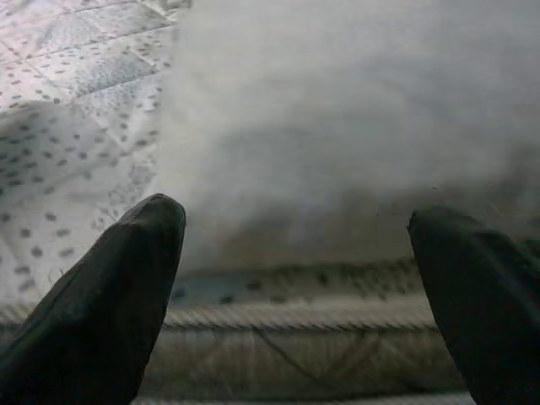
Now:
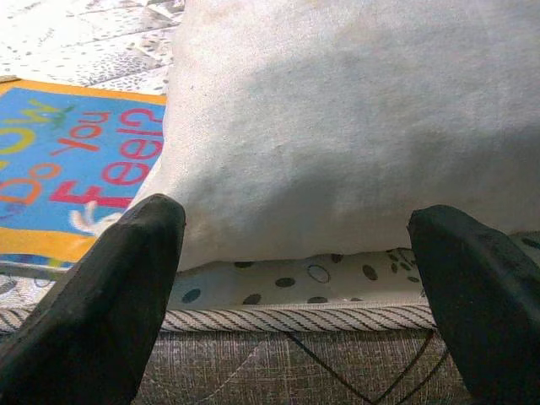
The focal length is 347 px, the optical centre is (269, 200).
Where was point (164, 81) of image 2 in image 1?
[157, 89]
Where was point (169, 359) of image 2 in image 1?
[160, 347]
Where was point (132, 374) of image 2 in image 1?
on the gripper
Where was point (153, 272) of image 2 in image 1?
on the gripper
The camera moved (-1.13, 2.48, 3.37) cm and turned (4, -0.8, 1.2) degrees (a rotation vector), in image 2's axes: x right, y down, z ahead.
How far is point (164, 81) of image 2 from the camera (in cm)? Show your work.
In image 1: (157, 89)
Lens distortion: small
Without the rotation = (157, 89) rotated by (-4, 0.8, -1.2) degrees = (162, 118)
Disparity in y = 118 - 81 = 37 px
Pixels from centre = 118 - 200 = -82 px
Depth = (focal length × move down - pixels from centre × move ahead) / disparity = (347 × 2.48 - (-82) × 3.37) / 37 = (860.56 - (-276.34)) / 37 = 1136.9 / 37 = 30.7 cm
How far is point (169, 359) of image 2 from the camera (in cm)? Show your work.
In image 1: (160, 347)
Lens distortion: small
Without the rotation = (160, 347) rotated by (-4, 0.8, -1.2) degrees = (165, 378)
Disparity in y = 378 - 359 = 19 px
Pixels from centre = 378 - 200 = 178 px
Depth = (focal length × move down - pixels from centre × move ahead) / disparity = (347 × 2.48 - 178 × 3.37) / 19 = (860.56 - 599.86) / 19 = 260.7 / 19 = 13.7 cm
